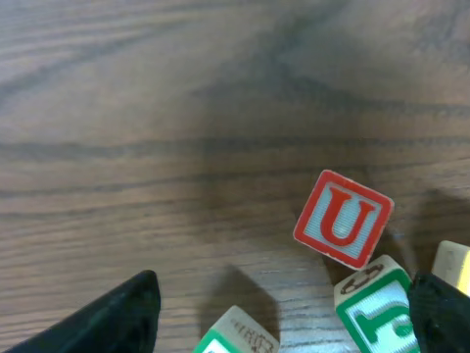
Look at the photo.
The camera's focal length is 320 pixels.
What gripper opening do I need for the block at (343, 220), in centimeters? Roughly is fine. 3 cm, roughly.
Compute the depth of the block at (343, 220) in camera coordinates. Give it in centimeters. Roughly is fine. Roughly 12 cm from the viewpoint.
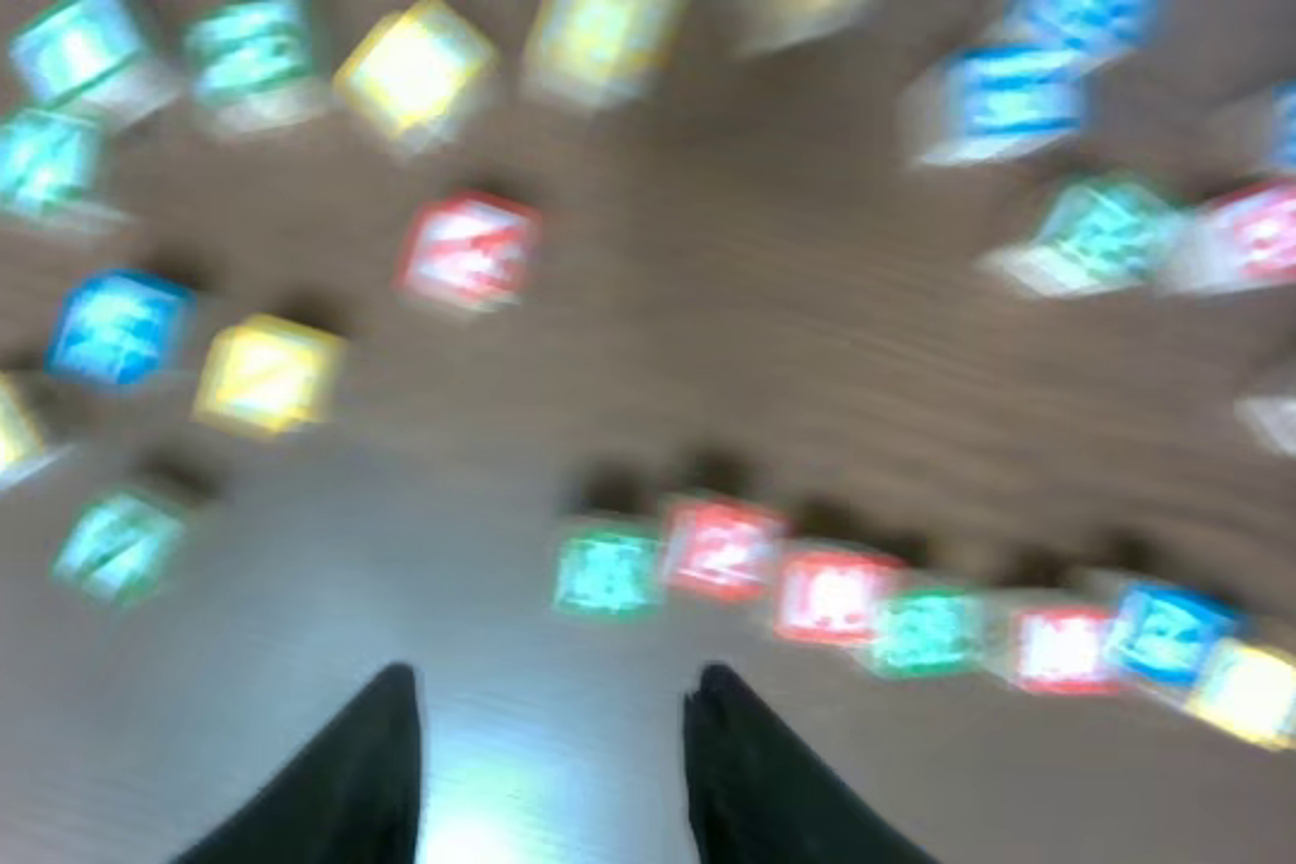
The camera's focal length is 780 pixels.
What gripper opening do I need for the green-lettered cube at (608, 586), in centimeters? Roughly is fine. 3 cm, roughly.
Compute the depth of the block at (123, 320) in camera coordinates. Give it in centimeters. Roughly is fine. Roughly 26 cm from the viewpoint.
